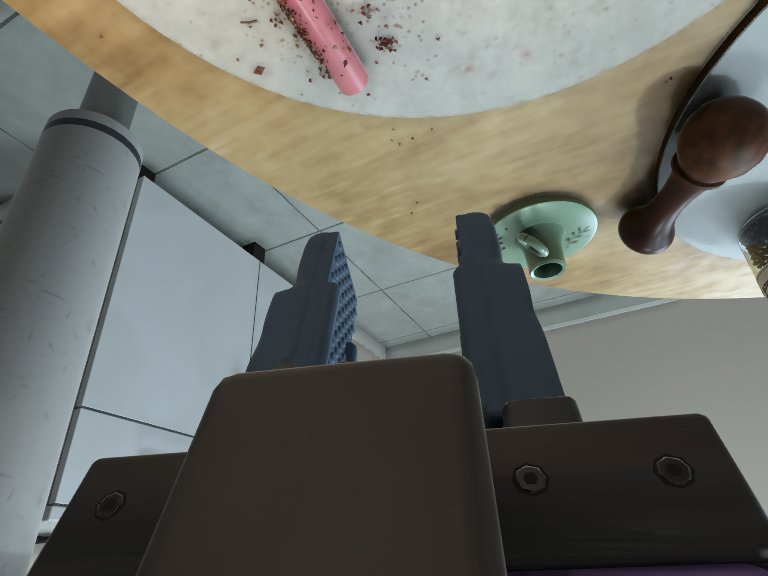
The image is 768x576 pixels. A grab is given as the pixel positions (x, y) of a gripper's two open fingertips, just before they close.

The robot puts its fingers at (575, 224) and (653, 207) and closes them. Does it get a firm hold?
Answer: No

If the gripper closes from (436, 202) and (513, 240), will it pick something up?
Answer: No

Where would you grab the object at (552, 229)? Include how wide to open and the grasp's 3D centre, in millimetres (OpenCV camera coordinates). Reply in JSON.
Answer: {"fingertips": [[503, 246], [574, 227]], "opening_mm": 51, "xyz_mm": [112, -37, 358]}

